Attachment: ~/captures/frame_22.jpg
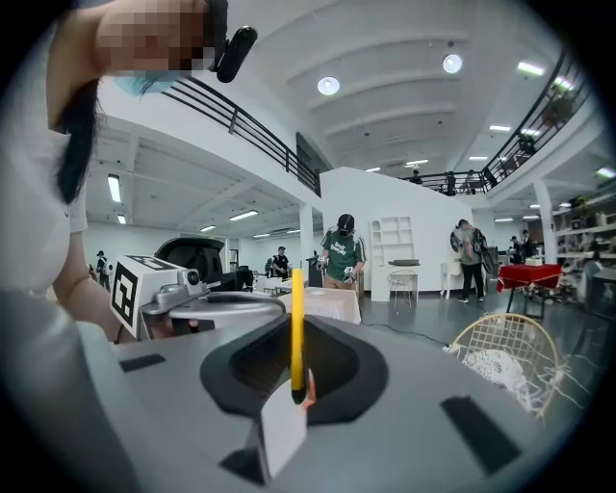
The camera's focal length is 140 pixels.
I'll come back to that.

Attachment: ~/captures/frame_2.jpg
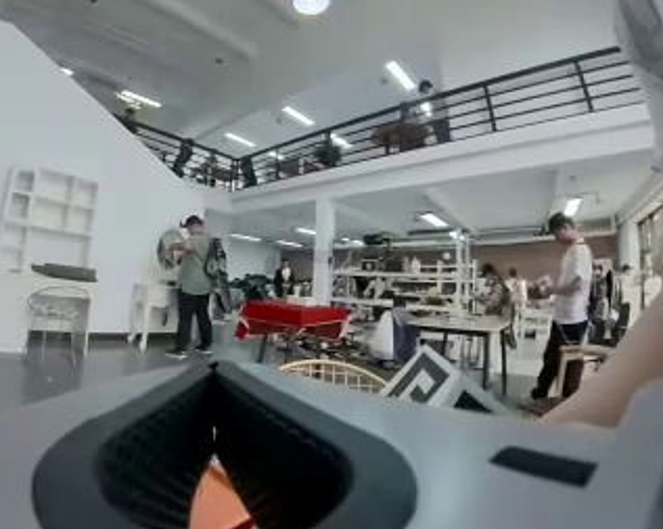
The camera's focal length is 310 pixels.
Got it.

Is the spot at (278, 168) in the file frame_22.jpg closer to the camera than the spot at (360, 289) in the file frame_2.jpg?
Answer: Yes.
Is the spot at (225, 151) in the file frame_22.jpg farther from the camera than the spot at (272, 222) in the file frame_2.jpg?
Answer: No.
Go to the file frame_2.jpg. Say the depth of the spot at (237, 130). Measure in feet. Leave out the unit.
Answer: 19.2
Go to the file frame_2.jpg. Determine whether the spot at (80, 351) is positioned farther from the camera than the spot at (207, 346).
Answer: No.
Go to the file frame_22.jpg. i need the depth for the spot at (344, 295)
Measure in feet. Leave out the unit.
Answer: 4.5
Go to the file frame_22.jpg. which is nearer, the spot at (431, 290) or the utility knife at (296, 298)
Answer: utility knife at (296, 298)
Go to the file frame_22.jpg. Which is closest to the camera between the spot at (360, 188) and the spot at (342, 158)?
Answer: spot at (360, 188)
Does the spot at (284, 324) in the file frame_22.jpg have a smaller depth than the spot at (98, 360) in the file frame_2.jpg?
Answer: Yes.
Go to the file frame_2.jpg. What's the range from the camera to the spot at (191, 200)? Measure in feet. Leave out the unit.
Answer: 12.7
